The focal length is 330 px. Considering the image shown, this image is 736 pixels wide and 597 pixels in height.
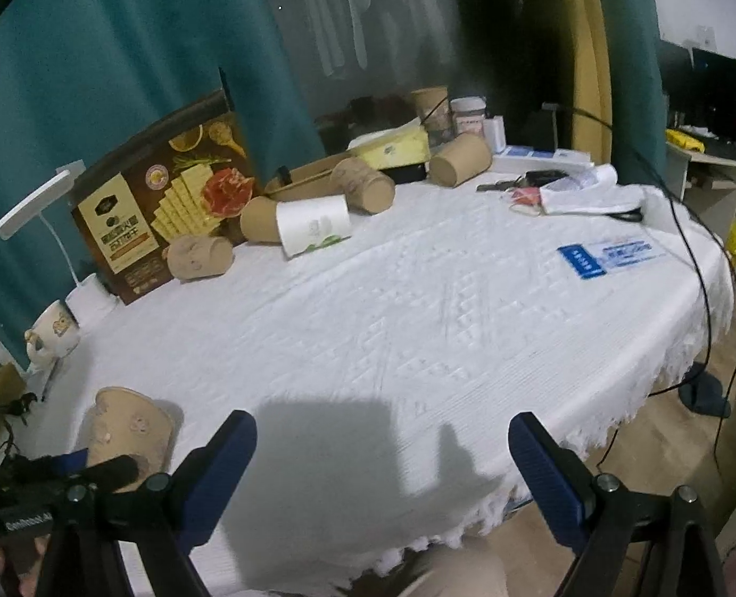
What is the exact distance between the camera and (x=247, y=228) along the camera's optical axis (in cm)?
46.7

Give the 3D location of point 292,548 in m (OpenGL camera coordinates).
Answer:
(-0.046, -0.144, -0.144)

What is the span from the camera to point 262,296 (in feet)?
1.200

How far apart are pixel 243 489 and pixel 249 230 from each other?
38.0 centimetres

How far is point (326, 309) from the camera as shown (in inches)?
12.26

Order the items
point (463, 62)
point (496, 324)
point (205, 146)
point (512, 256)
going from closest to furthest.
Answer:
point (496, 324)
point (512, 256)
point (205, 146)
point (463, 62)

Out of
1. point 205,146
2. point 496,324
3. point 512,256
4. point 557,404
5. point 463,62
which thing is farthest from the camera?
point 463,62

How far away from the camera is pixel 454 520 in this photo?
16.2cm

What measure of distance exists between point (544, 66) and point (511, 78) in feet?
0.479

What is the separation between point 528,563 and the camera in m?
0.530

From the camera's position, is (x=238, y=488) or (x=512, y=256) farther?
(x=512, y=256)

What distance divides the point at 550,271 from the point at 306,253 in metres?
0.295

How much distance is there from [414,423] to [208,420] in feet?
0.564

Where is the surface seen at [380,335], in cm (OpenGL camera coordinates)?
(1.0, -3.0, -26.5)

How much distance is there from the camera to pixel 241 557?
142 millimetres

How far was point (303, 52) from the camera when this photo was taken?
2.404 ft

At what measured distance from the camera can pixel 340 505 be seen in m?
0.162

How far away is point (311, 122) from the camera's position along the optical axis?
1.846 feet

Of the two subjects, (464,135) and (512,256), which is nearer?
(512,256)

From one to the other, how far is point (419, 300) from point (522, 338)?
9.9 centimetres

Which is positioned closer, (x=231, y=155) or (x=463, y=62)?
(x=231, y=155)

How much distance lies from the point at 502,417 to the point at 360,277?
8.16 inches

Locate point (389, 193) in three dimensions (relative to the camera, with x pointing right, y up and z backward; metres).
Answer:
(0.030, 0.151, -0.451)
